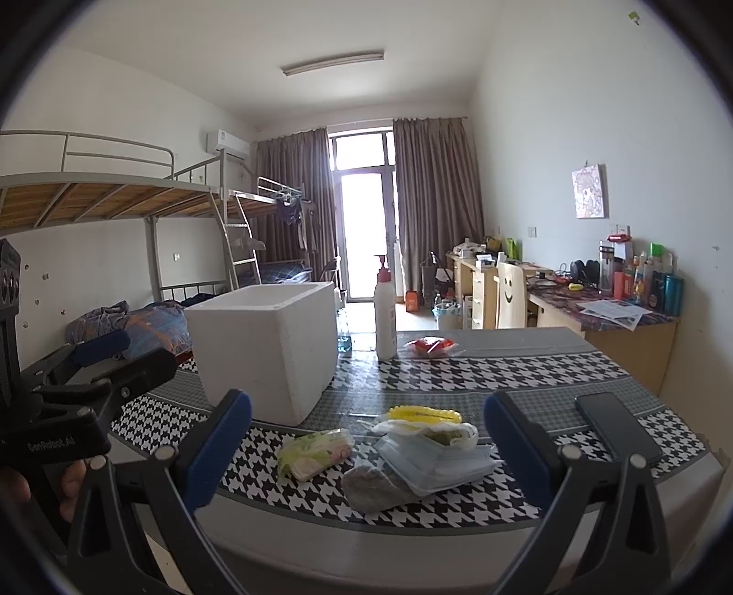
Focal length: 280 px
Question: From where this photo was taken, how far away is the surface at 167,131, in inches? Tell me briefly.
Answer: The surface at 167,131 sits 78.1 in from the camera.

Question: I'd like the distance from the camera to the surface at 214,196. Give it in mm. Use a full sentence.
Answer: The range from the camera to the surface at 214,196 is 1835 mm.

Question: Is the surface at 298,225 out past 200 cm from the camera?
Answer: Yes.

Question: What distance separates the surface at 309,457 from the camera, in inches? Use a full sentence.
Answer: Measured from the camera, the surface at 309,457 is 10.1 in away.

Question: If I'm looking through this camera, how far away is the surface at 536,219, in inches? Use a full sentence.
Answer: The range from the camera to the surface at 536,219 is 74.7 in.

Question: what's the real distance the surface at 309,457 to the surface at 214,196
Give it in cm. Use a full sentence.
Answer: A straight line from the surface at 309,457 to the surface at 214,196 would be 221.5 cm long.

